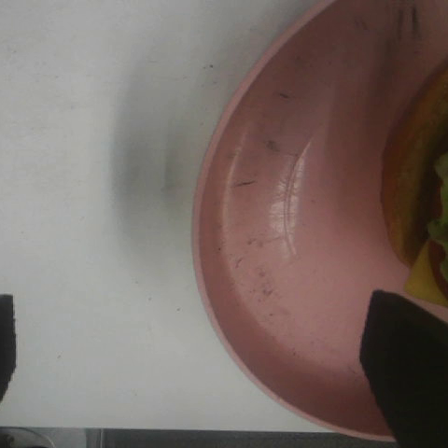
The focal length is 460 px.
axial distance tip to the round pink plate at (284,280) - 9.2 centimetres
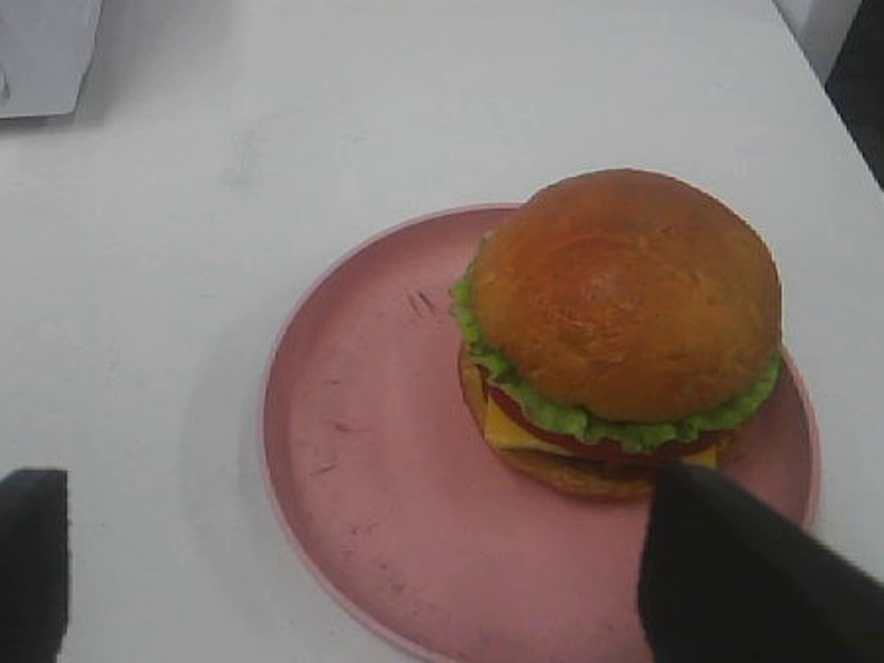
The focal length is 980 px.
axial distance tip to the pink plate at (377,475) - 22.9 centimetres
